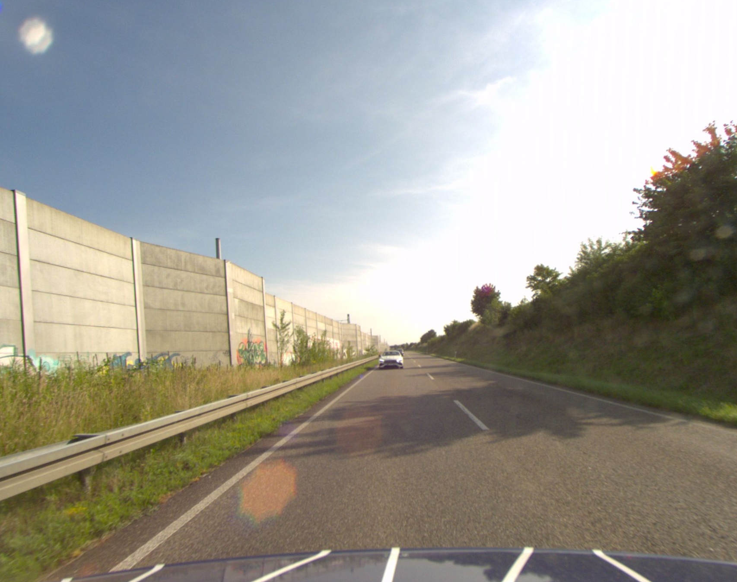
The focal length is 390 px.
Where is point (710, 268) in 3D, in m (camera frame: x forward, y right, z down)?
(17.07, 15.54, -1.00)

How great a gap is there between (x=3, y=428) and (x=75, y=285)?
34.5 ft

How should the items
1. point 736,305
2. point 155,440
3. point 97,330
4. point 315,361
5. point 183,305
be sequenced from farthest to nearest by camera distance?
point 315,361 → point 183,305 → point 97,330 → point 736,305 → point 155,440

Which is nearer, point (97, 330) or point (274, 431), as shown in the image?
point (274, 431)

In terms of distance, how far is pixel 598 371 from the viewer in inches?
640

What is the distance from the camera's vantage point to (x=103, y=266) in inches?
657

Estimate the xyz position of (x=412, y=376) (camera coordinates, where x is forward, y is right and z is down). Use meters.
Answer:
(22.25, 2.63, 5.03)

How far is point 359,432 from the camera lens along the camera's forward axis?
25.1 ft

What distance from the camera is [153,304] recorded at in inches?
741

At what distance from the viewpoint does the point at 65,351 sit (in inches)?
560

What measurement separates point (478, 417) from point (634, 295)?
14.8 meters

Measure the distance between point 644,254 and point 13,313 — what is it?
27.3 metres

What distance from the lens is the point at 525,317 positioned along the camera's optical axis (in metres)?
37.7

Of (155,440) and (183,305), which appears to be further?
(183,305)

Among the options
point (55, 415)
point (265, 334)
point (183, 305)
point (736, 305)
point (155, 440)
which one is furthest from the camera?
point (265, 334)

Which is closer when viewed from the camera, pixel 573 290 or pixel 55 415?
pixel 55 415

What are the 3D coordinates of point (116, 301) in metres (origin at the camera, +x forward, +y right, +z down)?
(17.01, -10.21, 0.56)

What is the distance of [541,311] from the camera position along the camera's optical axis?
34628mm

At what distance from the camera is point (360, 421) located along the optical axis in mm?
8859

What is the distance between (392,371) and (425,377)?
5711 mm

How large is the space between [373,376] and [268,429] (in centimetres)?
1551

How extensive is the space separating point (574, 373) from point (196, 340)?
18788mm

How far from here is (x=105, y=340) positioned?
16.1 meters
